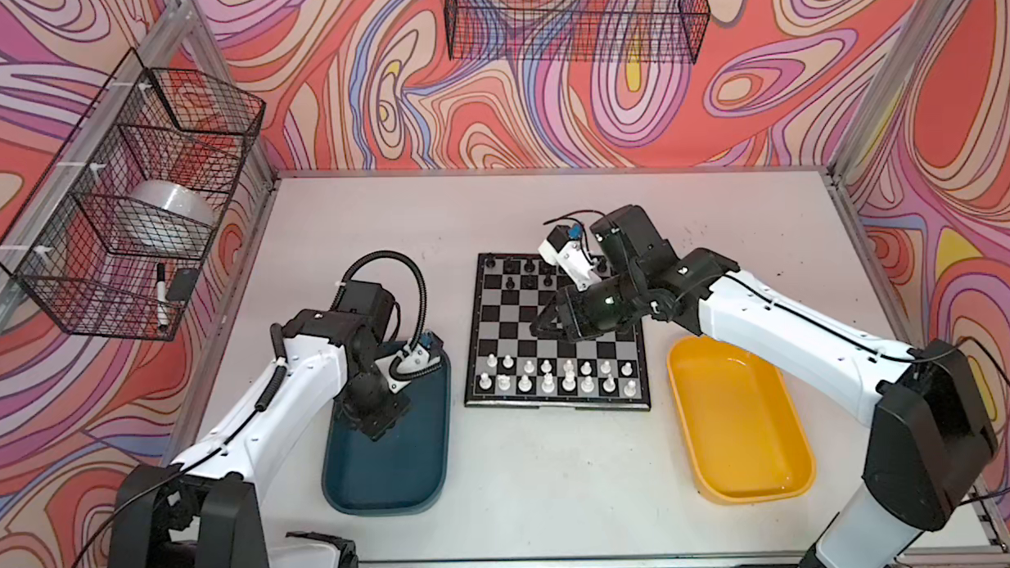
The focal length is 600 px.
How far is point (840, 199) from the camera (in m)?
1.267
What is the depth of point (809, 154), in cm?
126.9
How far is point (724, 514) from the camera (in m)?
0.825
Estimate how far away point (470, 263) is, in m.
1.103
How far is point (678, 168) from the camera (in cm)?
128.6
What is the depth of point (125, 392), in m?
0.835
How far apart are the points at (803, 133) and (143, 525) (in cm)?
122.7
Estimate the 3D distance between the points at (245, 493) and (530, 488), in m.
0.505
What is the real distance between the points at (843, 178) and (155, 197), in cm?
126.3
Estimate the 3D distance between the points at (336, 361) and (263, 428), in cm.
10.8
